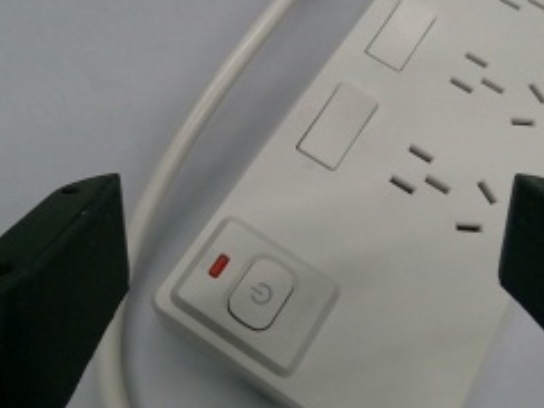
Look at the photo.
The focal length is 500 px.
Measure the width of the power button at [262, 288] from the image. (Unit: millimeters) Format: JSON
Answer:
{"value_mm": 13}
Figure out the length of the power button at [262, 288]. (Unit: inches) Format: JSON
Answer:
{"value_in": 0.7}
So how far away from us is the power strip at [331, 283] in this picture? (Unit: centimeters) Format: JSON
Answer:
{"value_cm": 13.6}
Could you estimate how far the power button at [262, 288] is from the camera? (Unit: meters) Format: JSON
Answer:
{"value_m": 0.132}
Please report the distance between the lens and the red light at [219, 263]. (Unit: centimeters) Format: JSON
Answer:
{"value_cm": 13.4}
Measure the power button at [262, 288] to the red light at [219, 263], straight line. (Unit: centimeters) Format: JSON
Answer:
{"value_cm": 1.4}
